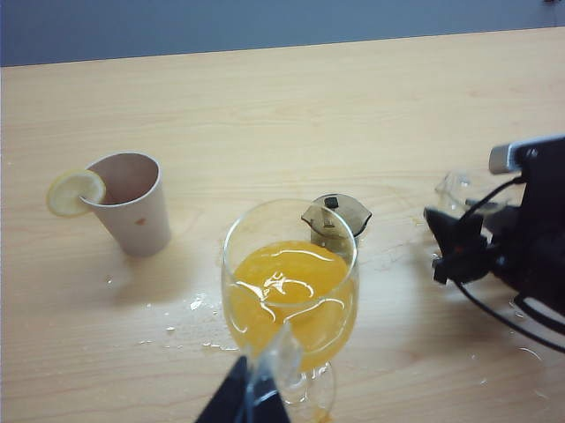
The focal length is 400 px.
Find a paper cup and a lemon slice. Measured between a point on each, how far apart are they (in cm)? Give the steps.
Paper cup: at (133, 203), depth ≈ 36.0 cm
Lemon slice: at (75, 190), depth ≈ 35.9 cm
Offset across the image ≈ 5.2 cm
Depth offset = 36.0 - 35.9 = 0.1 cm
Total distance = √(offset across the image² + depth offset²) = √(5.2² + 0.1²) = 5.2 cm
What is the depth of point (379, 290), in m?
0.404
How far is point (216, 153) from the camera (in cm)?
54.3
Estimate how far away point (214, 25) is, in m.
1.044
